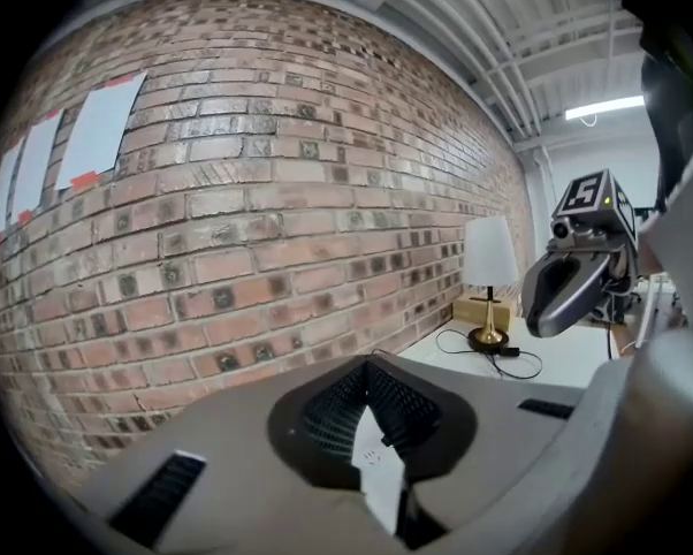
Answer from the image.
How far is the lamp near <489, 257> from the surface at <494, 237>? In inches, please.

Around 2.0 inches

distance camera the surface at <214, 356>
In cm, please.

Around 28.8 centimeters

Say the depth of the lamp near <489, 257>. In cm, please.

Around 34.4 centimeters

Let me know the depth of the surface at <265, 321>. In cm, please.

Around 33.3 centimeters

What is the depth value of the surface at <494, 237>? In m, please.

Around 0.336 meters

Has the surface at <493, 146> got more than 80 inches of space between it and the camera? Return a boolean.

False

